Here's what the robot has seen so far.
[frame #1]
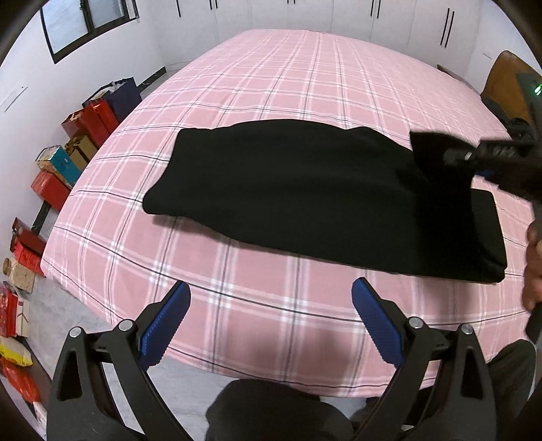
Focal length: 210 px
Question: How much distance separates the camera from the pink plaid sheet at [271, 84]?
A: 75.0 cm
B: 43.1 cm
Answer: B: 43.1 cm

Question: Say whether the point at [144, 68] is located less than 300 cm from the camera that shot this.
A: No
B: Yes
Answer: B: Yes

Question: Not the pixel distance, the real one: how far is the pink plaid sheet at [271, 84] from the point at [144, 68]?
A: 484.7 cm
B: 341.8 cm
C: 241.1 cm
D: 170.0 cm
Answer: C: 241.1 cm

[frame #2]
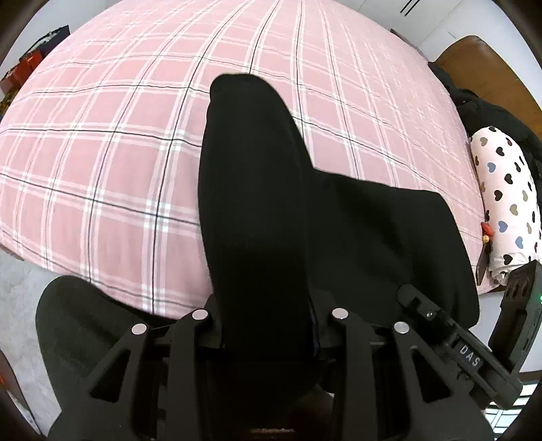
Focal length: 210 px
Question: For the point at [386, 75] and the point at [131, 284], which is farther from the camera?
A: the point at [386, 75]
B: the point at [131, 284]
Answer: A: the point at [386, 75]

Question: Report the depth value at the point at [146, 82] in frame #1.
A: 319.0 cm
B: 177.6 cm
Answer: B: 177.6 cm

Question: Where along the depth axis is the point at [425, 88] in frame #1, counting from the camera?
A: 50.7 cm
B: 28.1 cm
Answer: A: 50.7 cm

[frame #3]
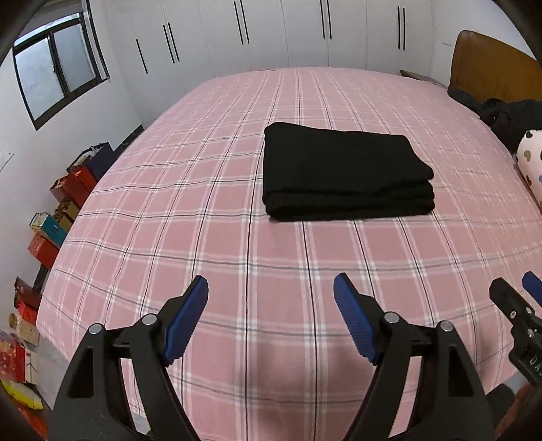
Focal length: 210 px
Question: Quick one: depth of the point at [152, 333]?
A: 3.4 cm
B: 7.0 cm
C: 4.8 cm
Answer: B: 7.0 cm

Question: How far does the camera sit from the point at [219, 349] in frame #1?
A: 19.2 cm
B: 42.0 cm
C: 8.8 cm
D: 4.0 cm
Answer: A: 19.2 cm

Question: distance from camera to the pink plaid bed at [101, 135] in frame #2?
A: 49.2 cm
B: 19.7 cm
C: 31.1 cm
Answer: B: 19.7 cm

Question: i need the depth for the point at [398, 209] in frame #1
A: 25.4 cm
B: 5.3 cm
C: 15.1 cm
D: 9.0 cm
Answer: A: 25.4 cm

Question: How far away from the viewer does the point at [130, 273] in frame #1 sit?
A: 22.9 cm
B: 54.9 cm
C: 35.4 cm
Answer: A: 22.9 cm

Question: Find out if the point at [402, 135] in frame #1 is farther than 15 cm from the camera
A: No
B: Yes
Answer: B: Yes

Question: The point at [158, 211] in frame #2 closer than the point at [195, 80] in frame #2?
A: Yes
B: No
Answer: A: Yes

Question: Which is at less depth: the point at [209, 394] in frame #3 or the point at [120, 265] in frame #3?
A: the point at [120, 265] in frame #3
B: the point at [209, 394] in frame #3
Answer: B: the point at [209, 394] in frame #3

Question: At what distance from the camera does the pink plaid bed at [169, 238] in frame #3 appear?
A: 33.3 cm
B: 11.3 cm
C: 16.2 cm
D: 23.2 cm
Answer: A: 33.3 cm

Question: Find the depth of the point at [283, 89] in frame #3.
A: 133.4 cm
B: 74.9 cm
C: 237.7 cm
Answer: B: 74.9 cm

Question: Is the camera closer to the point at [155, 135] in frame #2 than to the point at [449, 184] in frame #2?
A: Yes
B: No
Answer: A: Yes

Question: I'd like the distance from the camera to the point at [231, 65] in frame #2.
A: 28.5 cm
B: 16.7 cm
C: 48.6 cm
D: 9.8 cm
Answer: A: 28.5 cm

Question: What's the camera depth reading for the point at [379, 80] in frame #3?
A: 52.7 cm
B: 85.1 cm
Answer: B: 85.1 cm

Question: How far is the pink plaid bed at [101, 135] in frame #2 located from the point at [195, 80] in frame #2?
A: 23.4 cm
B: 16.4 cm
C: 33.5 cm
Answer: B: 16.4 cm

